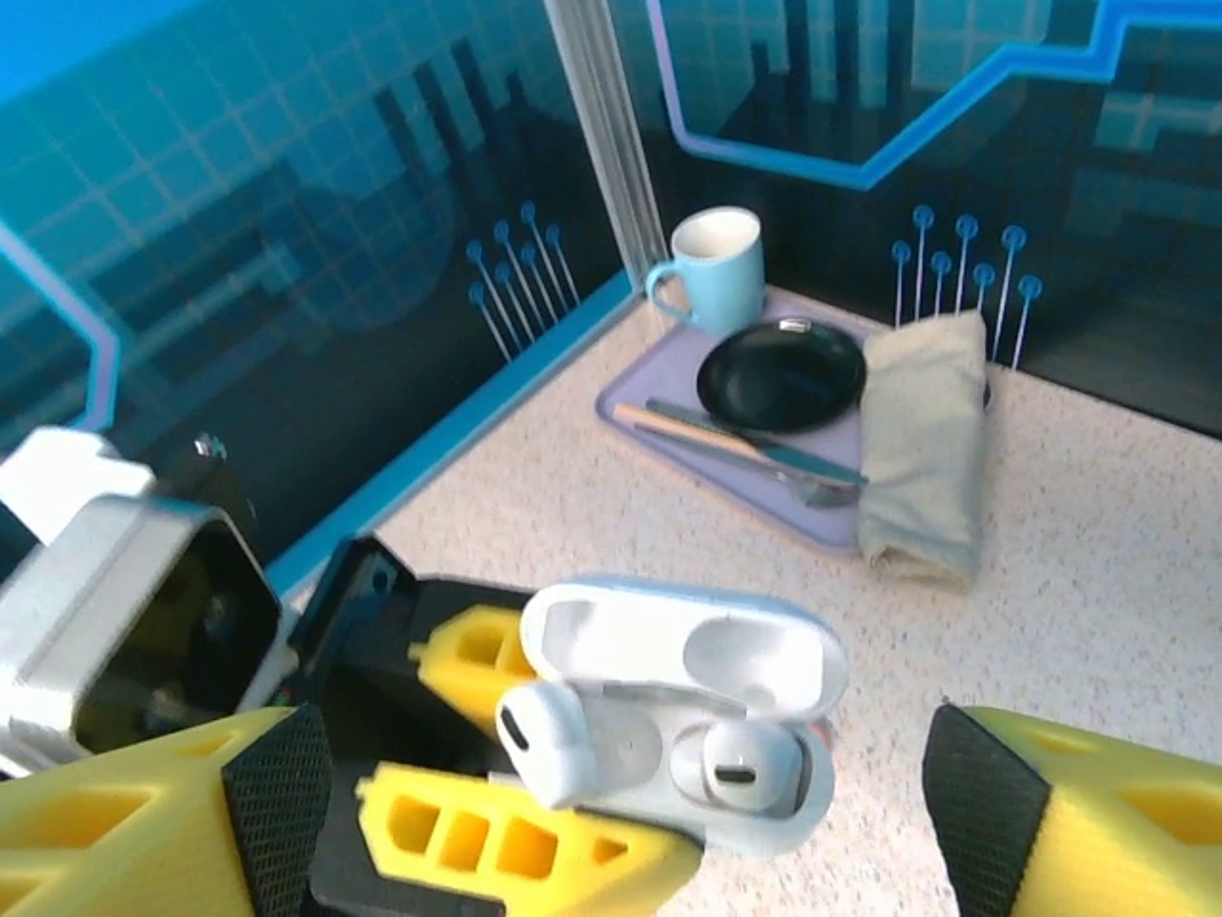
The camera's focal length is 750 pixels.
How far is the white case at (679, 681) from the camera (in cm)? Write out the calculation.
True size ≈ 4.3 cm
Opposite edges: (647, 822), (700, 590)
Size in pixels = √((700 - 647)² + (822 - 590)²) = 238 px
Depth = focal length × true size / size in pixels = 750 × 4.3 / 238 = 13.6 cm
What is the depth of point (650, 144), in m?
0.79
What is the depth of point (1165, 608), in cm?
48.1
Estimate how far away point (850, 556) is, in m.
0.56
